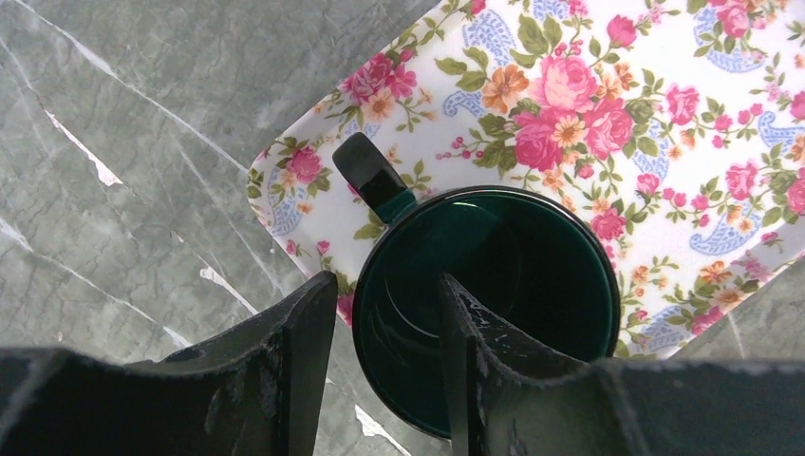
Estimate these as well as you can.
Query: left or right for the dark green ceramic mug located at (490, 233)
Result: right
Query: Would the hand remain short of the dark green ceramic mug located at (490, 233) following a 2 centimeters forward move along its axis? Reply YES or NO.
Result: YES.
